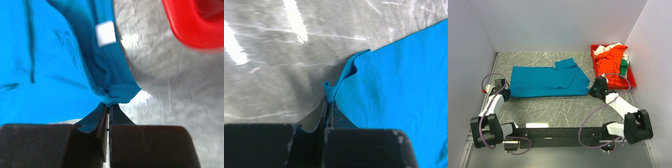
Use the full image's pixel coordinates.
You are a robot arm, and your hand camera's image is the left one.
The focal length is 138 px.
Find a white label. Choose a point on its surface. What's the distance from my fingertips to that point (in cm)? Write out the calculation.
Where the fingertips would meet: at (109, 100), depth ≈ 14.9 cm
White label: at (106, 33), depth ≈ 16.6 cm
Forward = object depth − fingertip depth = 16.6 − 14.9 = 1.7 cm
Right of the fingertips ≈ -0.6 cm
Down from the fingertips ≈ -7.9 cm
Total distance = √(forward² + right² + down²) = √(1.7² + (-0.6)² + (-7.9)²) = 8.1 cm
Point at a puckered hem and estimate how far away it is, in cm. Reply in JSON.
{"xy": [119, 92], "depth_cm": 15.4}
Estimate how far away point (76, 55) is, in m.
0.190
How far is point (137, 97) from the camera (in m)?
0.181
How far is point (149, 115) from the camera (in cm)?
18.2
